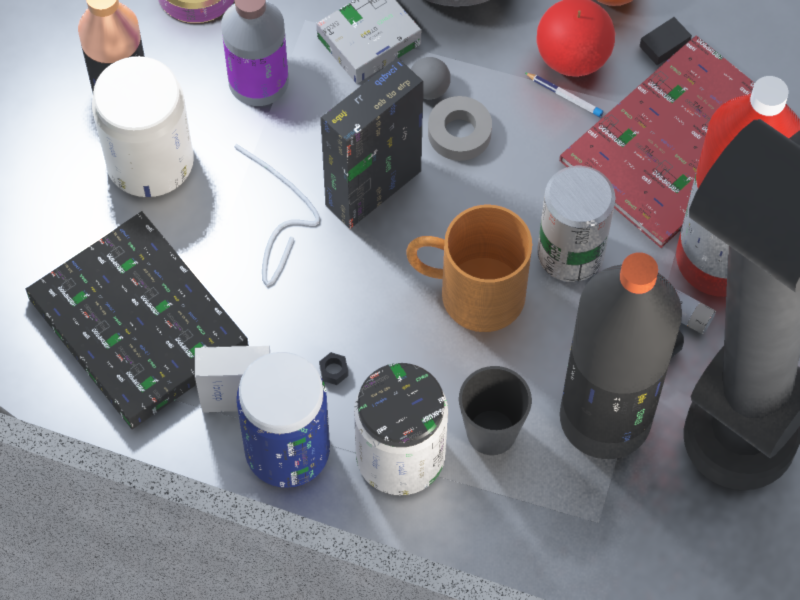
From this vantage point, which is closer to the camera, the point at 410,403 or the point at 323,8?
the point at 410,403

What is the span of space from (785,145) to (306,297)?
762 mm

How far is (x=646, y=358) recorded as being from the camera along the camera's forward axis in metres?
1.829

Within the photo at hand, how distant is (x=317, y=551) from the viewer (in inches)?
58.40

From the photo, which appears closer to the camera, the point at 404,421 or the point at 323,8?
the point at 404,421

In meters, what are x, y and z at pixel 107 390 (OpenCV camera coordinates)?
(-0.275, 0.085, 2.033)

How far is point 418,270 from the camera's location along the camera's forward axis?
2.080 m

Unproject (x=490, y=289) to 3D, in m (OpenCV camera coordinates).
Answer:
(0.084, -0.010, 2.005)

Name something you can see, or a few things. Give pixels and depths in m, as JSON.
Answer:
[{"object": "nut", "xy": [333, 360], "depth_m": 2.067}, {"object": "box", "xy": [223, 374], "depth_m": 1.976}]

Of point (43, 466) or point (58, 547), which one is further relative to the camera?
point (58, 547)

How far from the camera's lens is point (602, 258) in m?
2.099

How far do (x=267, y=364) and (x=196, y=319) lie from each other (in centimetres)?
17.3

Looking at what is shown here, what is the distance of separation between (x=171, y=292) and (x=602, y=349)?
18.39 inches

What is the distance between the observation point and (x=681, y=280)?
2.114 meters

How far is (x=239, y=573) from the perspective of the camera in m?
1.594

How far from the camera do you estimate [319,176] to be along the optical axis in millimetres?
2163

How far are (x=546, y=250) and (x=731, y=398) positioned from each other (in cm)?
27.6

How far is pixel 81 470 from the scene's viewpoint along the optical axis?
59.44 inches
